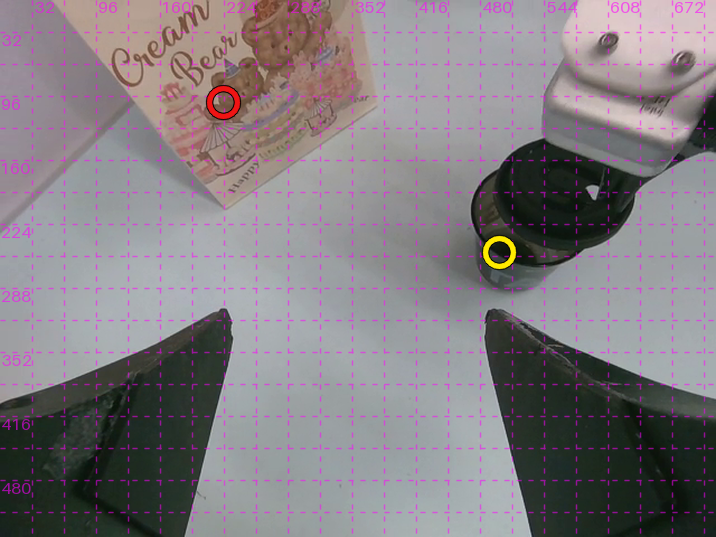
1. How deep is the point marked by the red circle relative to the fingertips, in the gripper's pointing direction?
~26.9 centimeters
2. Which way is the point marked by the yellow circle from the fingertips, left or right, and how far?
9.9 centimeters to the right
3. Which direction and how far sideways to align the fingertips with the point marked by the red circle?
11.6 centimeters to the left
